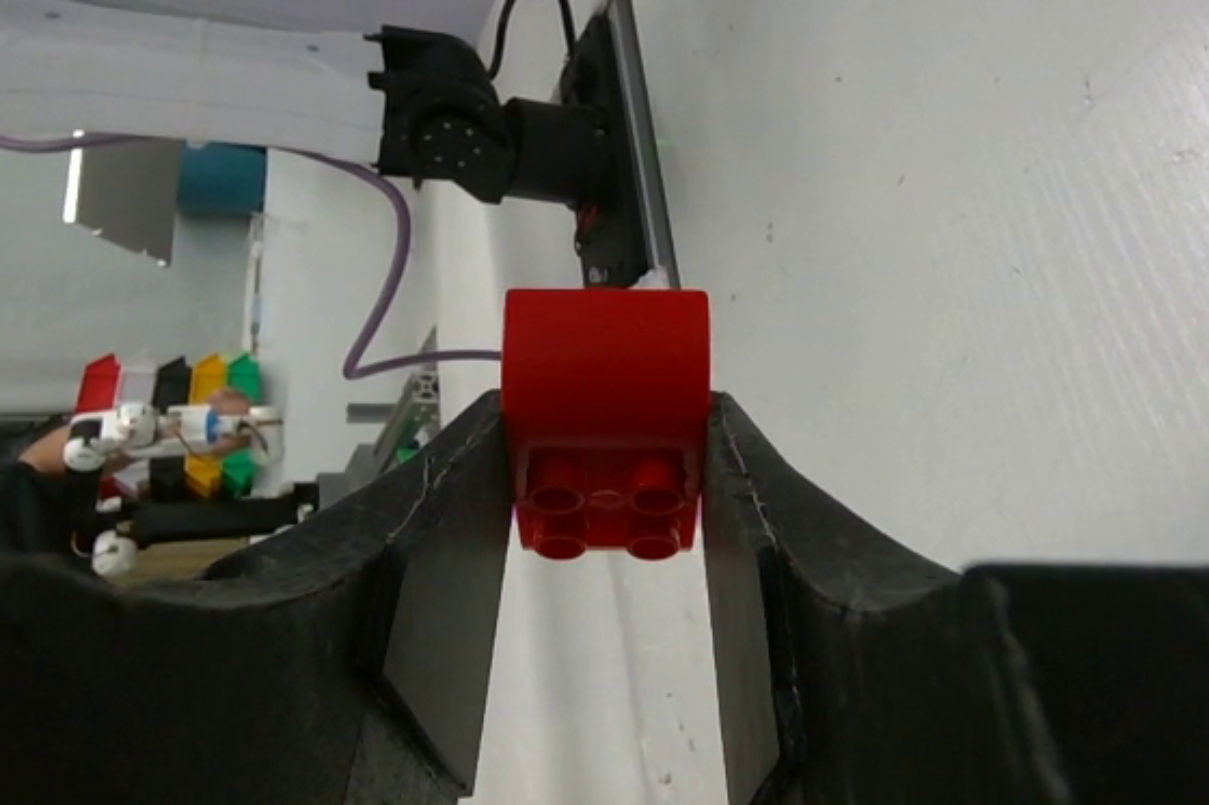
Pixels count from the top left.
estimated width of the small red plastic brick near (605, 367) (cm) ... 3.0
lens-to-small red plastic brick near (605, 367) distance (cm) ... 12.7
